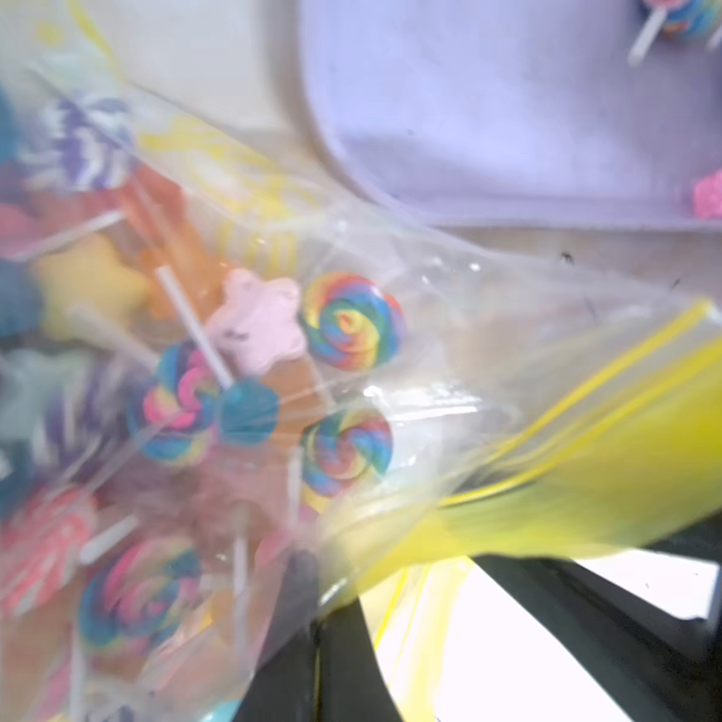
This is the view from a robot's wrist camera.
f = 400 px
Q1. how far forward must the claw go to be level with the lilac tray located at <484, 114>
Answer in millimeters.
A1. 60

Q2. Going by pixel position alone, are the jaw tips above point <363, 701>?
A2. yes

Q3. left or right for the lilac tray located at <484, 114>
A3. right

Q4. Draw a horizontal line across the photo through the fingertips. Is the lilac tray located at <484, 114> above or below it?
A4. above

